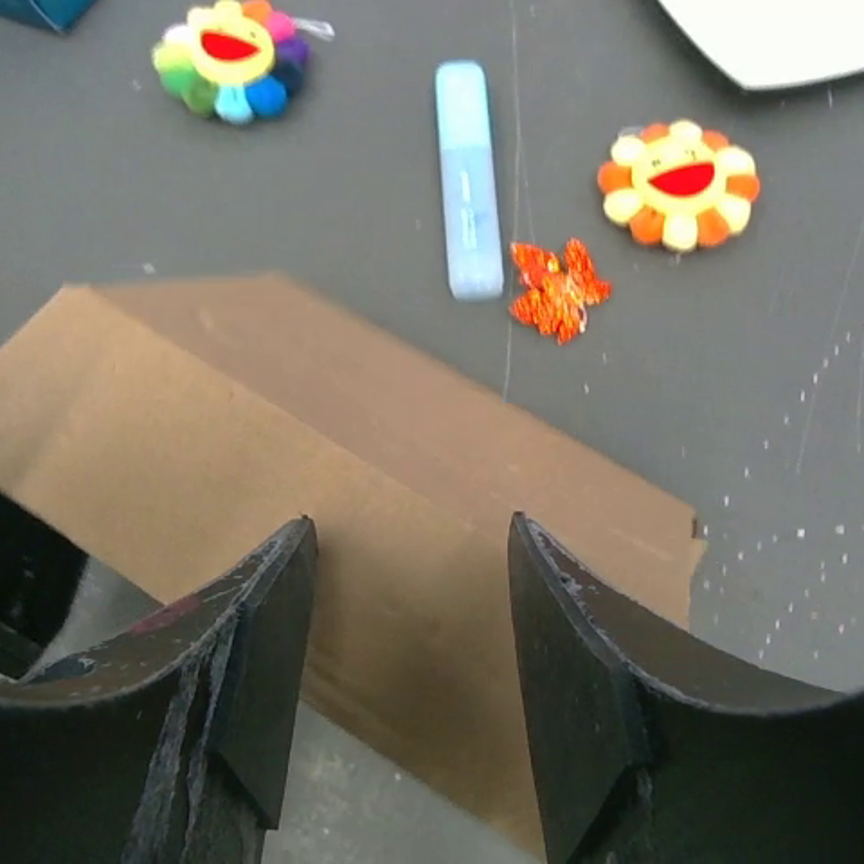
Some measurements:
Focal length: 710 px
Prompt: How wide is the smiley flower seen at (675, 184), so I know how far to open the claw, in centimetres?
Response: 6.7 centimetres

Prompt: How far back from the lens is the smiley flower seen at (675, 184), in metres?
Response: 0.304 metres

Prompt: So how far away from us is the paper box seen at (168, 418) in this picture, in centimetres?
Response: 16.5 centimetres

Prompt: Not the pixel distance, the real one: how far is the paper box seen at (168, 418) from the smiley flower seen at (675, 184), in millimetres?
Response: 242 millimetres

